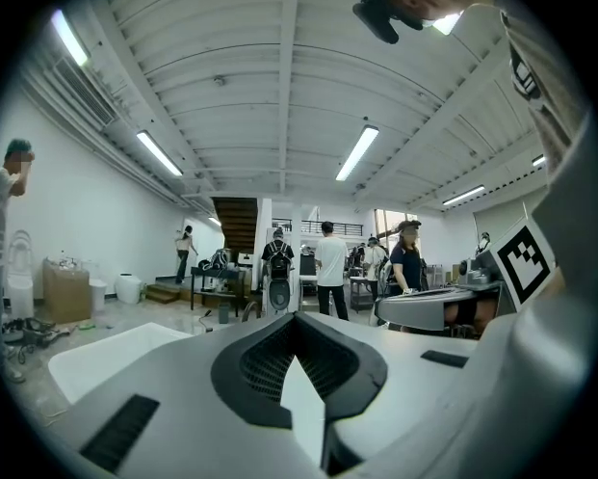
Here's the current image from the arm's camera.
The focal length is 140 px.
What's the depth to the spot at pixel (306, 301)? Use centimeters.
It's about 301.7 centimeters away.
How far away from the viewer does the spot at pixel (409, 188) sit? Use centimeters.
295.5 centimeters or so.
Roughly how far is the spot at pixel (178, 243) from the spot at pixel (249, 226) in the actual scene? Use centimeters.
Around 229.6 centimeters.
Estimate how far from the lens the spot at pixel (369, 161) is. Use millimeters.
Its depth is about 2291 millimeters.
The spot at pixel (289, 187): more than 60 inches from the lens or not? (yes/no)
yes
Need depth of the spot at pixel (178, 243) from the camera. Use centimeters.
The camera is 363.3 centimeters from the spot at pixel (178, 243).
